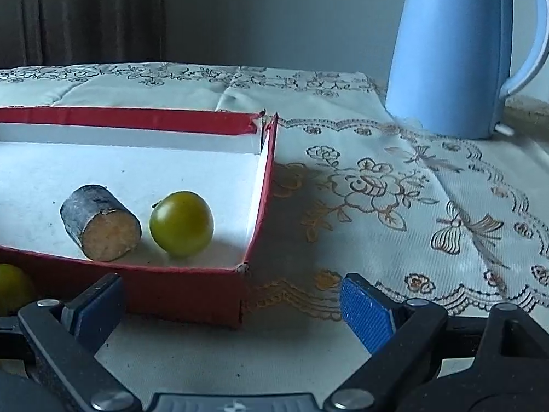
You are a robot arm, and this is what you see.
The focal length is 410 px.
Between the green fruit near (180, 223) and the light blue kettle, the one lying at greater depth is the light blue kettle.
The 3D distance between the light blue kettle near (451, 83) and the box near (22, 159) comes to 0.44 m.
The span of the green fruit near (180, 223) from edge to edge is 0.03 m.
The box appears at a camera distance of 0.32 m.
